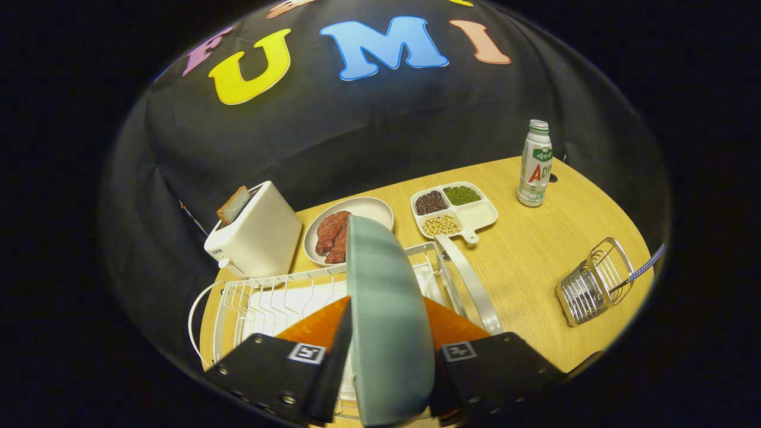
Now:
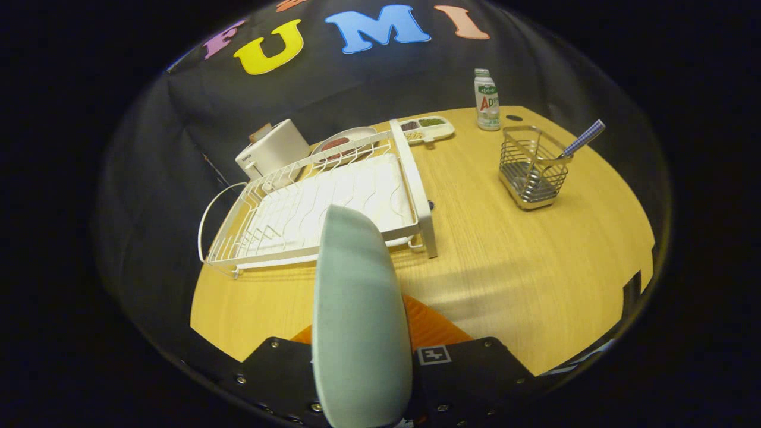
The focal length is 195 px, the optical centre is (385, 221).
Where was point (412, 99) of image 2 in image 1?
[425, 148]
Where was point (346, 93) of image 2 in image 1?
[345, 139]
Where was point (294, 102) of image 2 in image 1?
[277, 149]
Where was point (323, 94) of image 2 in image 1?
[314, 139]
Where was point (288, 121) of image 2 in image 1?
[269, 184]
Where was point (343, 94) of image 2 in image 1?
[341, 141]
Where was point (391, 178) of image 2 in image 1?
hidden
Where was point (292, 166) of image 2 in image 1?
[283, 277]
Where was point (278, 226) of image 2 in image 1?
hidden
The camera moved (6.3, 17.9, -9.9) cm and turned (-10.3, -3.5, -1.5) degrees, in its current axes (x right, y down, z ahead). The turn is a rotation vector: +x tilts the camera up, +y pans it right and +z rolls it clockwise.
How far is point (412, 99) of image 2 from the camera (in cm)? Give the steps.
Match in image 1: (425, 148)
Lens distortion: too large to triangulate
Estimated depth ~ 59.7 cm
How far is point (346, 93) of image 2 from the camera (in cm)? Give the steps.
Match in image 1: (345, 139)
Lens distortion: too large to triangulate
Estimated depth ~ 55.1 cm
